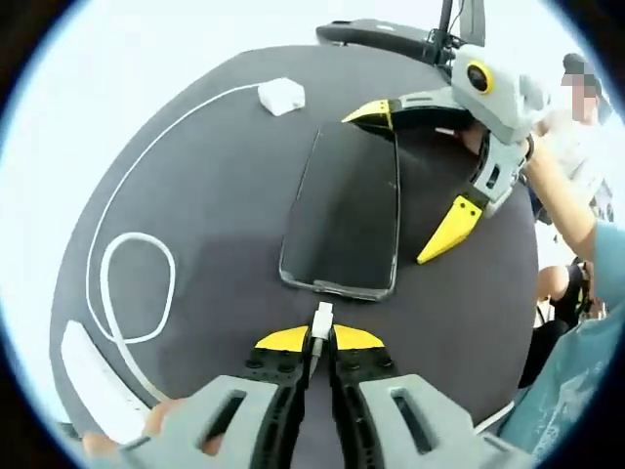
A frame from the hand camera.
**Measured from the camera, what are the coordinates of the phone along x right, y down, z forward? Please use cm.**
(1.7, 0.3, 13.7)

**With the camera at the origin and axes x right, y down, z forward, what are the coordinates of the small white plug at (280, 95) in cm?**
(-4.1, -16.2, 19.9)

